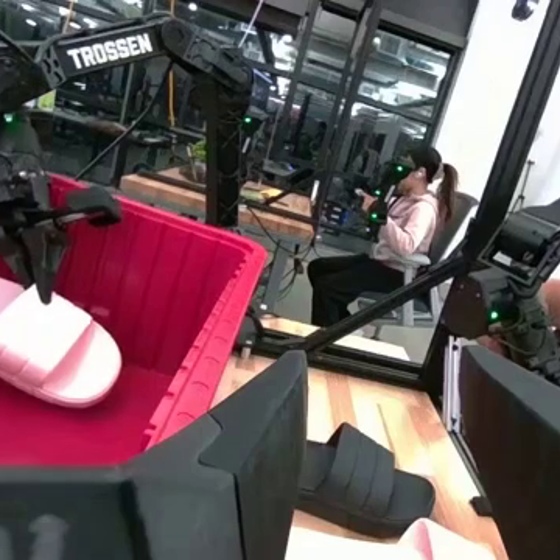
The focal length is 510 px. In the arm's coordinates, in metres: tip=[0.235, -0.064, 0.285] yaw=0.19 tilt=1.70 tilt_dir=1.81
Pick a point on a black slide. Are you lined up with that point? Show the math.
Black slide: pixel (361, 495)
Spot straight below the gripper: below the picture
Gap right in the picture ≈ 0.085 m
Gap up in the picture ≈ 0.330 m
Picture right, in the arm's axes = (cos(yaw), sin(yaw)) = (cos(0.19), sin(0.19)) = (0.982, 0.189)
Picture up, in the arm's axes = (-sin(yaw), cos(yaw)) = (-0.189, 0.982)
Move = gap right × picture right + gap up × picture up = 0.085 × (0.982, 0.189) + 0.330 × (-0.189, 0.982) = (0.021, 0.340) m
Goal = tip + move = (0.235, -0.064) + (0.021, 0.340) = (0.256, 0.276) m
Length of the move = √(0.021² + 0.340²) = 0.341 m
Lined up (within 0.02 m)? 0.341 ≥ 0.02, so no
